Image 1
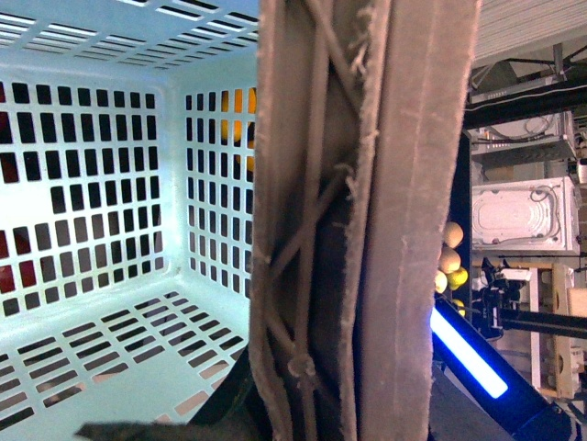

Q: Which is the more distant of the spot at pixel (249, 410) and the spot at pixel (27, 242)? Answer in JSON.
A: {"estimate": "spot at pixel (27, 242)"}
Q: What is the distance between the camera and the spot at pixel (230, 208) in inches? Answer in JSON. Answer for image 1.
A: {"estimate_in": 12.3}
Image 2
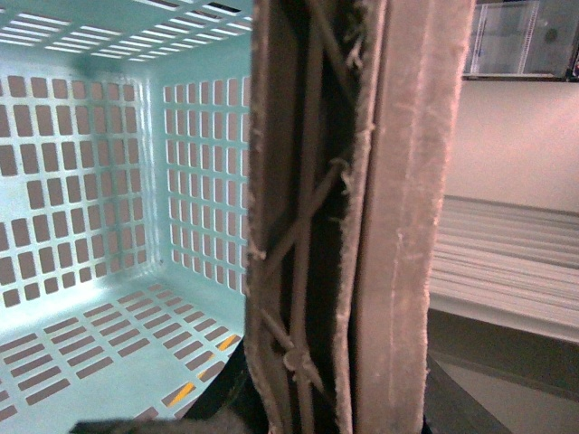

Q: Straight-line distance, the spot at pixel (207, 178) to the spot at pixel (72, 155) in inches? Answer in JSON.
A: {"estimate_in": 4.3}
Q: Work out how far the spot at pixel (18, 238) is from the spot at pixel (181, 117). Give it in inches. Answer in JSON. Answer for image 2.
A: {"estimate_in": 6.3}
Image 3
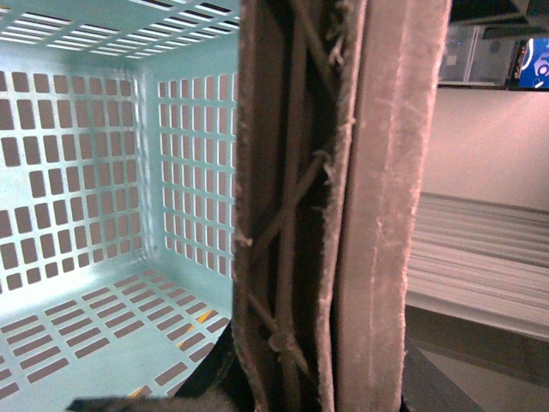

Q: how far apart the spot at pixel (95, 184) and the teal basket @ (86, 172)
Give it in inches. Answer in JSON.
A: {"estimate_in": 0.6}
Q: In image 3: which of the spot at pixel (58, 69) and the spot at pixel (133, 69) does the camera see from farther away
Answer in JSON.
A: {"estimate": "spot at pixel (133, 69)"}
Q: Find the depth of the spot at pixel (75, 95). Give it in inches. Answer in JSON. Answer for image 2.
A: {"estimate_in": 11.1}
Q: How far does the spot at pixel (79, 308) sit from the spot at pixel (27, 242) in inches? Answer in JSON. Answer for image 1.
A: {"estimate_in": 2.9}
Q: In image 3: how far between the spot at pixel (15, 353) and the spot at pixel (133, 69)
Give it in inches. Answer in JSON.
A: {"estimate_in": 9.9}
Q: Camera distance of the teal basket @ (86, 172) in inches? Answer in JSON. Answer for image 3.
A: {"estimate_in": 11.9}
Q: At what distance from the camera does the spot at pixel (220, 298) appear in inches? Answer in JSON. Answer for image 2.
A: {"estimate_in": 13.1}
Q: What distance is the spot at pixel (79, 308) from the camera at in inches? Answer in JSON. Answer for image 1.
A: {"estimate_in": 12.5}
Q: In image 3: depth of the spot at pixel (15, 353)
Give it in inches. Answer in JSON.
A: {"estimate_in": 10.3}
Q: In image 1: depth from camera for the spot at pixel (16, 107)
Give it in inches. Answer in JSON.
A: {"estimate_in": 9.8}
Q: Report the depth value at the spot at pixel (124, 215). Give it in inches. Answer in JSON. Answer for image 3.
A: {"estimate_in": 13.5}
